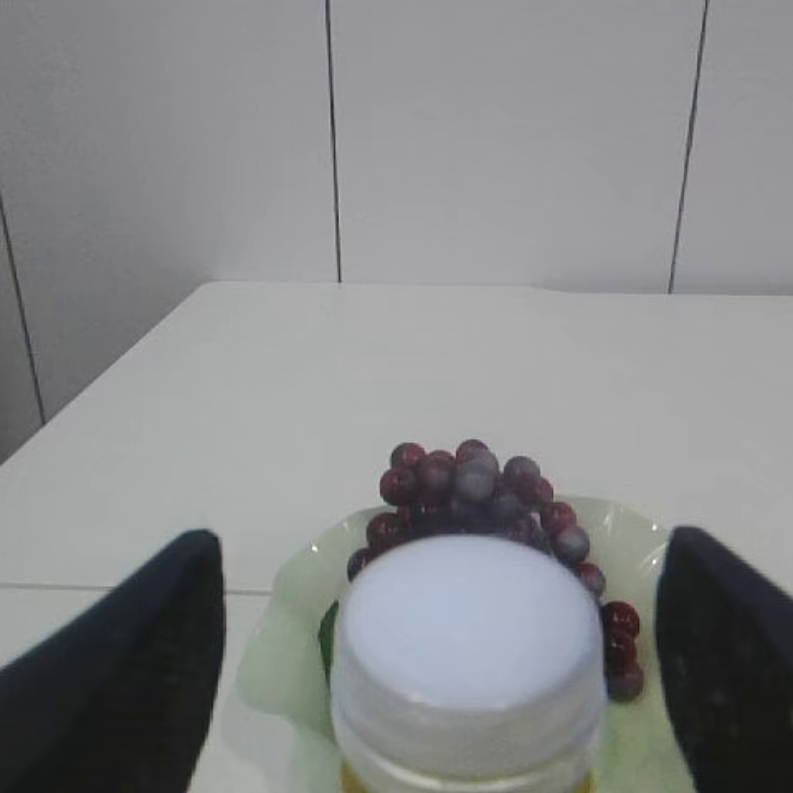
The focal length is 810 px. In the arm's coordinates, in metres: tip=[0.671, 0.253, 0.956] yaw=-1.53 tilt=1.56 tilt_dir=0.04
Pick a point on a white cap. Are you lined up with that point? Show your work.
White cap: pixel (470, 635)
Going straight down, the gripper lands at: (439, 604)
Offset right in the image: about 0.004 m
Offset up in the image: about -0.006 m
Image right, in the arm's axes = (cos(yaw), sin(yaw)) = (cos(-1.53), sin(-1.53)) = (0.041, -0.999)
Image up, in the arm's axes = (-sin(yaw), cos(yaw)) = (0.999, 0.041)
Move = offset right * image right + offset up * image up = 0.004 * (0.041, -0.999) + (-0.006) * (0.999, 0.041) = (-0.006, -0.004) m
Goal = tip + move = (0.671, 0.253) + (-0.006, -0.004) = (0.665, 0.249) m
Distance to move = sqrt((-0.006)^2 + (-0.004)^2) = 0.007 m
Lined up (within 0.02 m)? 0.007 < 0.02, so yes
